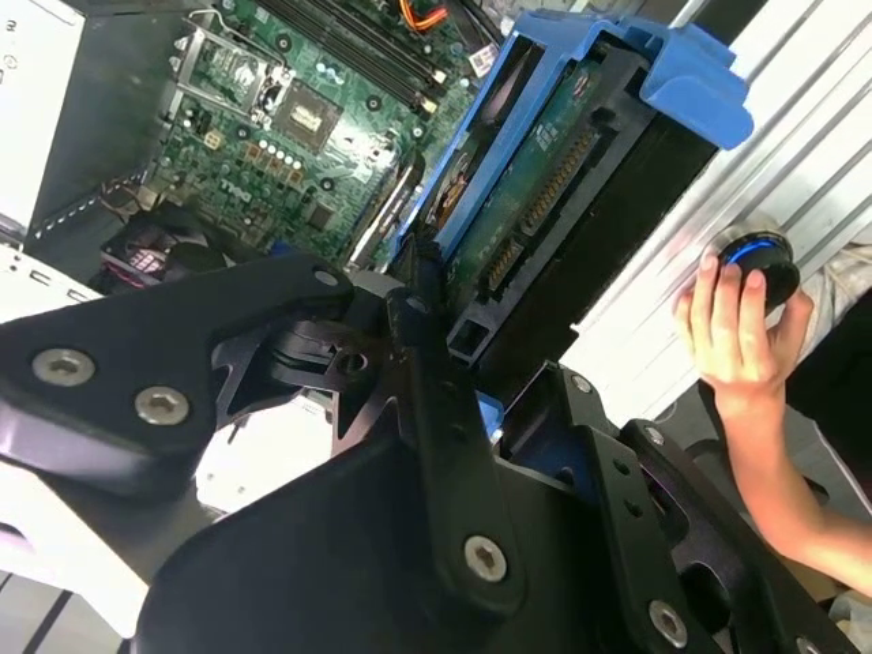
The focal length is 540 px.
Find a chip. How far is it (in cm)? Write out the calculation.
Location: (307, 116)
Edges: (282, 102), (332, 131)
Size in pixels = sqrt((332 - 282)**2 + (131 - 102)**2) = 58 px
Real size ~ 4.1 cm
Distance = focal length * real size / size in pixels = 540 * 4.1 / 58 = 38.2 cm
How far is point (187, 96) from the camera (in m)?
0.40
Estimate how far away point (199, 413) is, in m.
0.07
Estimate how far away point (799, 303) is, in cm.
44.8
